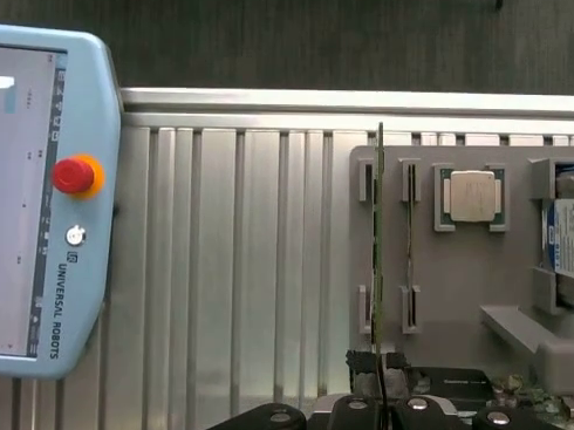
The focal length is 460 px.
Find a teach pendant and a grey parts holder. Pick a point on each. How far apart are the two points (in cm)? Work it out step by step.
Teach pendant: at (39, 202), depth: about 38.8 cm
Grey parts holder: at (507, 158), depth: about 40.9 cm
Difference in the image plane: about 40.6 cm
Depth difference = 40.9 - 38.8 = 2.1 cm
Total distance = sqrt(difference in the image plane^2 + depth difference^2) = sqrt(40.6^2 + 2.1^2) = 40.7 cm
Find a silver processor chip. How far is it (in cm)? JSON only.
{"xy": [471, 195], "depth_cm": 39.4}
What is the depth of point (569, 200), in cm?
34.9
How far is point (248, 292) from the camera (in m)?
0.415
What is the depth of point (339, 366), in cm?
41.1
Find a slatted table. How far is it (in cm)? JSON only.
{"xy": [239, 260], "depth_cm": 41.6}
